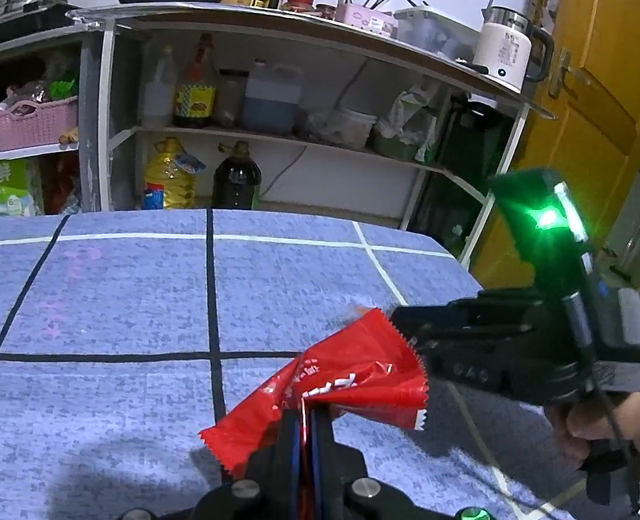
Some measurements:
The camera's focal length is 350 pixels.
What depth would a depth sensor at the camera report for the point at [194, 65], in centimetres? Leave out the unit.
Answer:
82.5
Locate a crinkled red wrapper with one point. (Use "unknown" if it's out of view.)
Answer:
[337, 391]
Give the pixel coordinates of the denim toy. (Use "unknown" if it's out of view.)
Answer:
unknown
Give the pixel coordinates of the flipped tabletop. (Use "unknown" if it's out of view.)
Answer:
unknown
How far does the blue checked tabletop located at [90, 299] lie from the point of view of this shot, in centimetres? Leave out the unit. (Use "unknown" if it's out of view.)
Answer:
22.4
